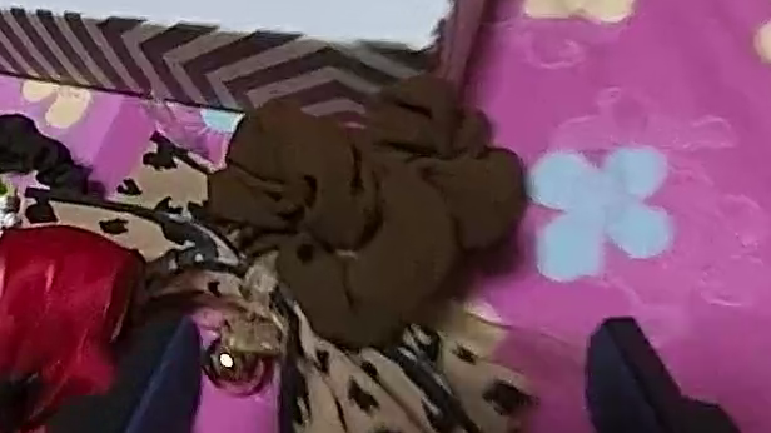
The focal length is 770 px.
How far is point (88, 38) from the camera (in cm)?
20.2
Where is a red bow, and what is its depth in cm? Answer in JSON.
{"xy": [50, 305], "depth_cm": 15.5}
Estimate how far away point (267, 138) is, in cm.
15.8
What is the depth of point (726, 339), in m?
0.152
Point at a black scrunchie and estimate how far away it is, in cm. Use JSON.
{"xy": [10, 144], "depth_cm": 20.1}
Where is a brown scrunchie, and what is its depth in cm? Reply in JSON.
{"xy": [383, 208], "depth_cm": 15.1}
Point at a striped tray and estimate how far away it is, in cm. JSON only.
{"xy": [71, 38], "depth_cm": 20.5}
